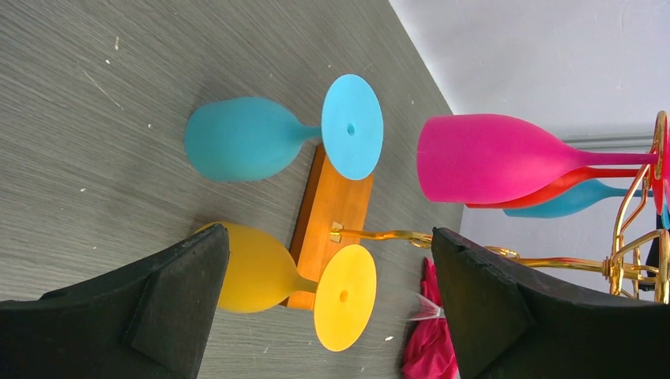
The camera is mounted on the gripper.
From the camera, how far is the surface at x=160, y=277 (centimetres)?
9.1 cm.
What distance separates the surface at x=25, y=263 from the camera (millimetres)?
230 mm.
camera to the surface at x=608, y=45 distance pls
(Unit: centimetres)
60.0 cm.
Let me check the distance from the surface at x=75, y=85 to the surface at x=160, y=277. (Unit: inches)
9.3 in.
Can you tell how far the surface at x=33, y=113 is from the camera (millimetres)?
230 mm.
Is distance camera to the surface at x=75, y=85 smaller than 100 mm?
No.
